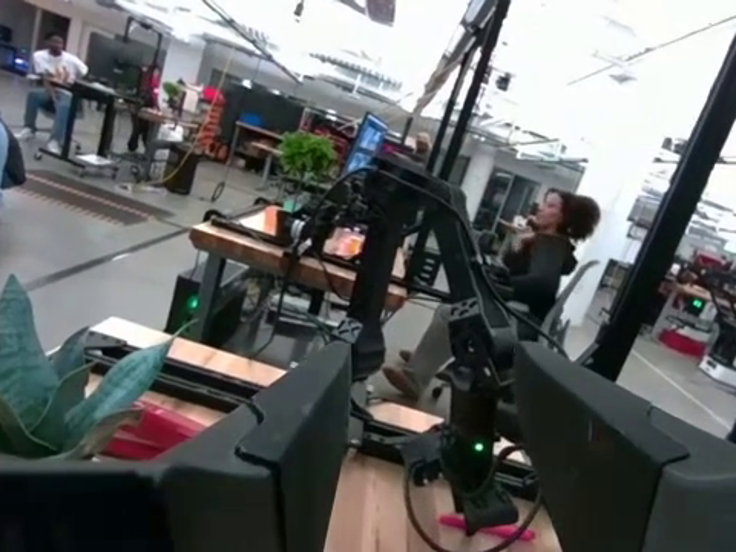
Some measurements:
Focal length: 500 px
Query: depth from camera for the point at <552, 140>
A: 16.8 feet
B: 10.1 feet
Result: A
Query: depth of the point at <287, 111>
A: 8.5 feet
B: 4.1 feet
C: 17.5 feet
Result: C
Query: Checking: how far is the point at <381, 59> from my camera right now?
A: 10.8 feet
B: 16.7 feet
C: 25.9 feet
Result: B
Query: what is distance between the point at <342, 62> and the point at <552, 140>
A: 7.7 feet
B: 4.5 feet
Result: A
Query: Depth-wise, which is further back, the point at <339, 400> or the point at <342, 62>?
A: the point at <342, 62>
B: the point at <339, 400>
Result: A
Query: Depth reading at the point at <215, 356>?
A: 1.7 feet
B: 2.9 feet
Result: B
